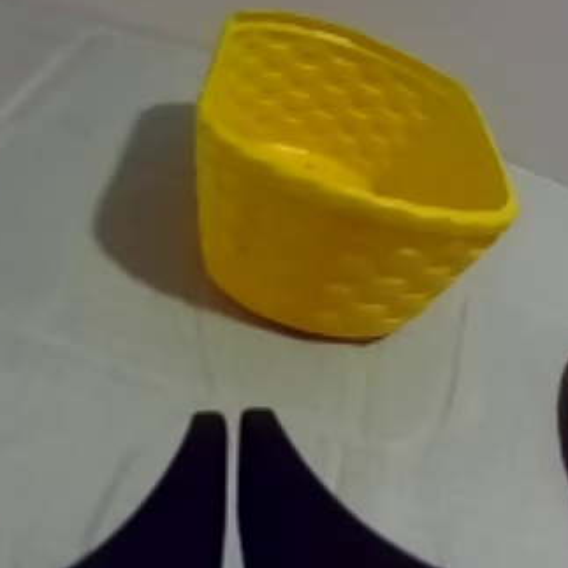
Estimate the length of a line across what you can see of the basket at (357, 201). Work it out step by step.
True size ≈ 16.4 cm
Edge pixels: (197, 138), (494, 237)
Size in pixels = √((494 - 197)² + (237 - 138)²) = 313 px
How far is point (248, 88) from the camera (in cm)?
50.0
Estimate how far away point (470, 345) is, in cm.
44.1
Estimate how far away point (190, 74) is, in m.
0.62
